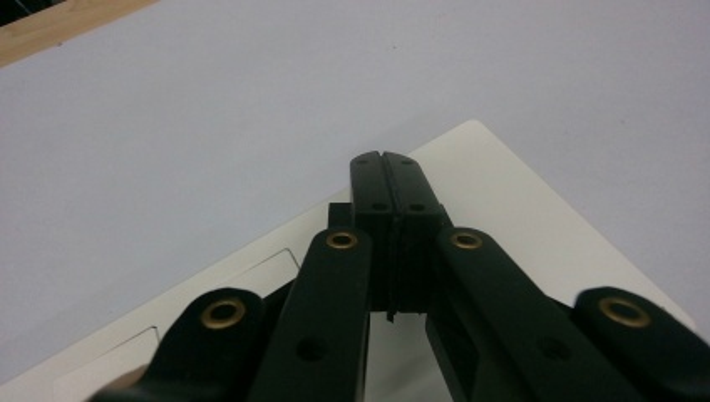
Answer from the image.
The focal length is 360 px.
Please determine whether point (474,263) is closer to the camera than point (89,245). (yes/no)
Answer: Yes
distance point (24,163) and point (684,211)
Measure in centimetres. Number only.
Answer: 28.6
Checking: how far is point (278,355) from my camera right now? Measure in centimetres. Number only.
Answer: 5.0
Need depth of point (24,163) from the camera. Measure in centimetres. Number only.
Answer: 18.0
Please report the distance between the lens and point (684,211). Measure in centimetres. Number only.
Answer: 12.6
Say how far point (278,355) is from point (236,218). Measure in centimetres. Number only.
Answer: 10.5
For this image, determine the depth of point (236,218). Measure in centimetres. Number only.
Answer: 14.7
